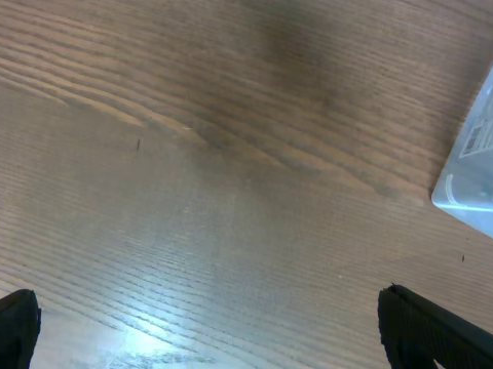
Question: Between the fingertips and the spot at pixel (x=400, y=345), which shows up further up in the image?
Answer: The fingertips.

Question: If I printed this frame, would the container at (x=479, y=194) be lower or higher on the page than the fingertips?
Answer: Higher.

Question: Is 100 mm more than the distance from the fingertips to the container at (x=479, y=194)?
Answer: No.

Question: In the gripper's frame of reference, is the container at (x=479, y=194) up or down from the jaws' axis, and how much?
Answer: 42 mm down.

